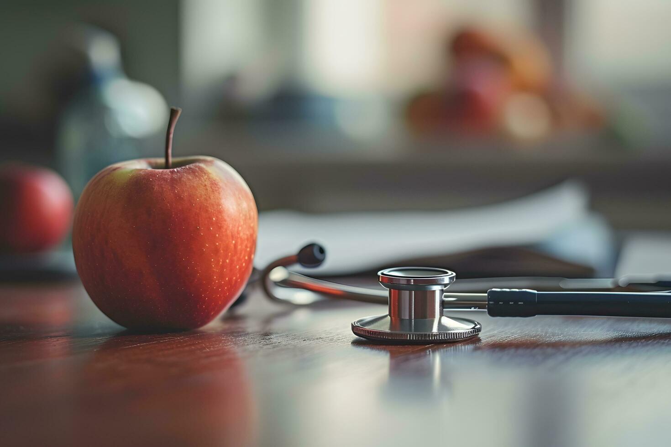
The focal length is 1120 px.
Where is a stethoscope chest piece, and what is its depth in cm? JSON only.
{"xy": [415, 309], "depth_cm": 43.0}
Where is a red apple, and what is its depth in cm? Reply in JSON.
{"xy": [165, 239], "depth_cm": 42.8}
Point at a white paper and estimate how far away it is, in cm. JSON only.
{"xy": [418, 229], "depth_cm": 74.3}
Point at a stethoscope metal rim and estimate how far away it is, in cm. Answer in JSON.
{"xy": [416, 329], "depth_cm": 42.5}
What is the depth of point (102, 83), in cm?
86.9
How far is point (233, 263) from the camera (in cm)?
44.4
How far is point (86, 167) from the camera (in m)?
0.841
